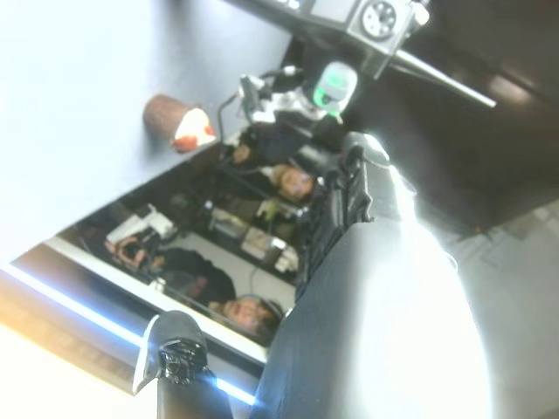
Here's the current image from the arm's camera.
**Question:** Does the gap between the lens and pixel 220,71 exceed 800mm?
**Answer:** no

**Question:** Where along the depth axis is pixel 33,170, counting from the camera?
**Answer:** 25.1cm

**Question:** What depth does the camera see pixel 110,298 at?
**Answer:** 51.2cm

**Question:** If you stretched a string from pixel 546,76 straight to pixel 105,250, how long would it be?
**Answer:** 100.3cm

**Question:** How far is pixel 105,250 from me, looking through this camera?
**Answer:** 53.3cm

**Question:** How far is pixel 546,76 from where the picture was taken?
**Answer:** 63.8cm

